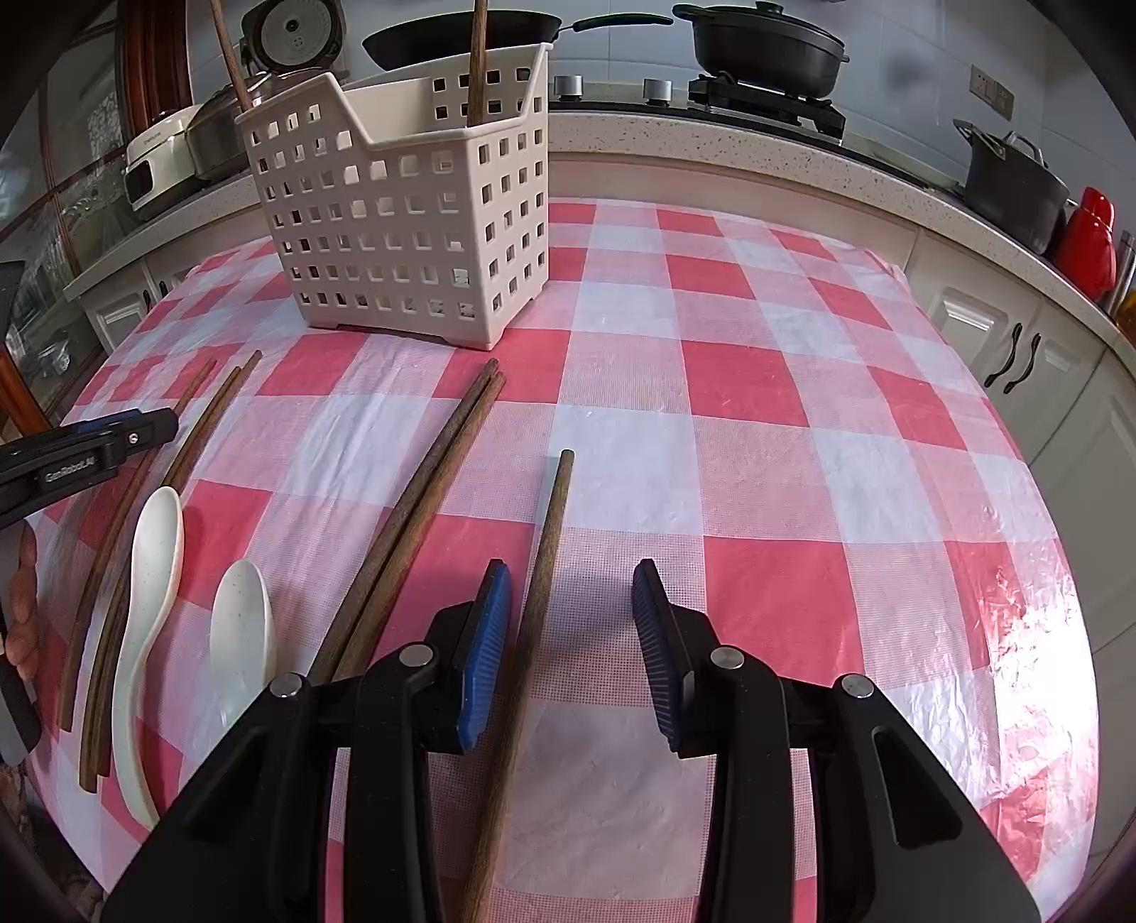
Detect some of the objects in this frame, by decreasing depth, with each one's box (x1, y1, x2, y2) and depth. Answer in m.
1. beige plastic basket: [237, 44, 551, 349], 0.155 m
2. brown wooden chopstick: [334, 371, 506, 680], 0.113 m
3. brown wooden chopstick: [462, 449, 574, 923], 0.110 m
4. white spoon: [209, 559, 275, 731], 0.098 m

